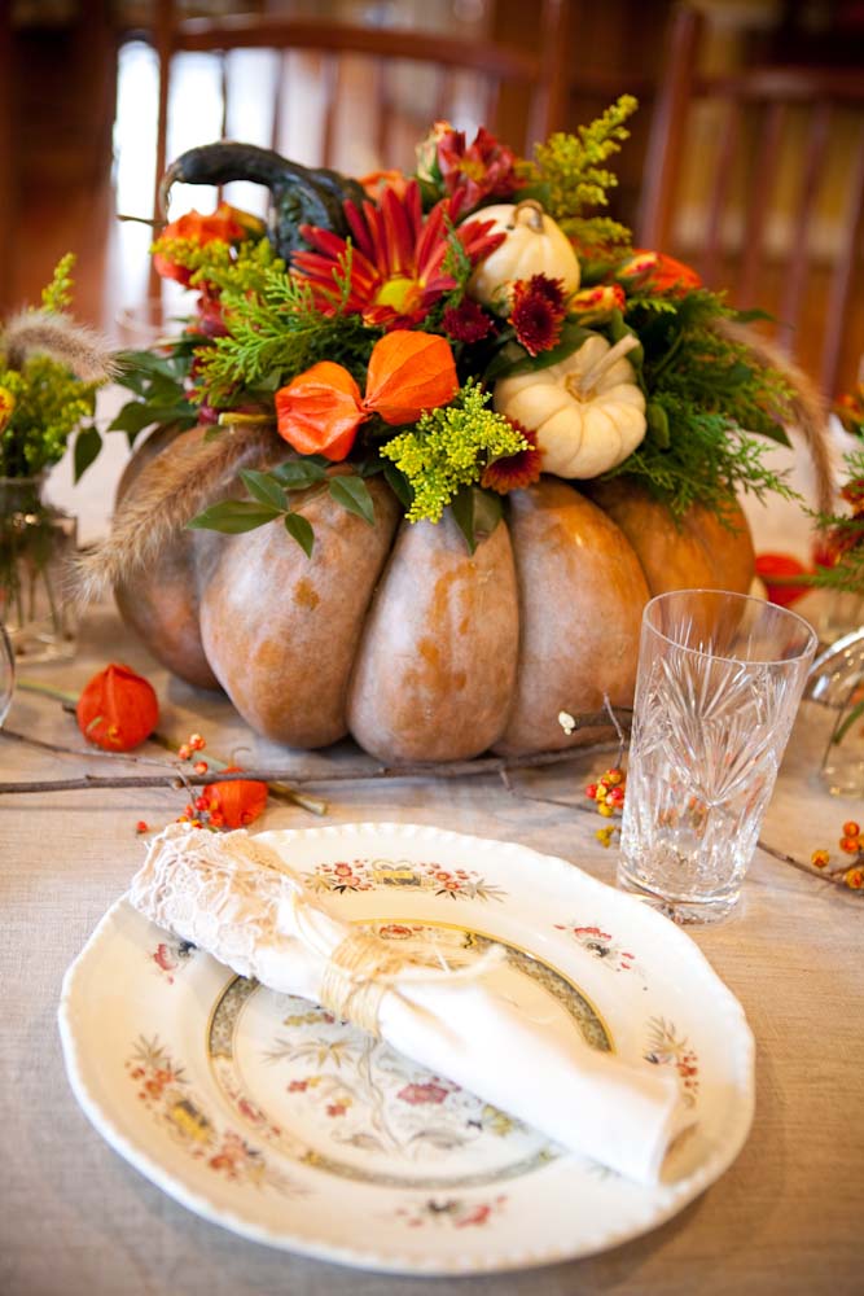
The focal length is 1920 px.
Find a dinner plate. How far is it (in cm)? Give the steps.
Position in the image: (371, 1108)
Edge pixels: (70, 1072), (749, 1056)
Size in pixels = √((749 - 70)² + (1072 - 1056)²) = 679 px
True size ≈ 26.7 cm
Depth = focal length × true size / size in pixels = 1920 × 26.7 / 679 = 75.5 cm
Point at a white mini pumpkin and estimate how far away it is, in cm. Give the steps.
Position in the image: (579, 408)
Edge pixels: (499, 412), (644, 397)
Size in pixels = √((644 - 499)² + (412 - 397)²) = 146 px
True size ≈ 7.3 cm
Depth = focal length × true size / size in pixels = 1920 × 7.3 / 146 = 96.0 cm
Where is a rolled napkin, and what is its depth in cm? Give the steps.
Position in the image: (408, 999)
Edge pixels: (148, 856), (669, 1143)
Size in pixels = √((669 - 148)² + (1143 - 856)²) = 595 px
True size ≈ 23.4 cm
Depth = focal length × true size / size in pixels = 1920 × 23.4 / 595 = 75.5 cm
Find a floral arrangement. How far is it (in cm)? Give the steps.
Position in the image: (461, 340)
Edge pixels: (125, 355), (793, 381)
Size in pixels = √((793 - 125)² + (381 - 355)²) = 669 px
True size ≈ 34.0 cm
Depth = focal length × true size / size in pixels = 1920 × 34.0 / 669 = 97.6 cm
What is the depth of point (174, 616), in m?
1.02
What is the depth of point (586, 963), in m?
0.82
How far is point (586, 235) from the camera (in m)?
1.05
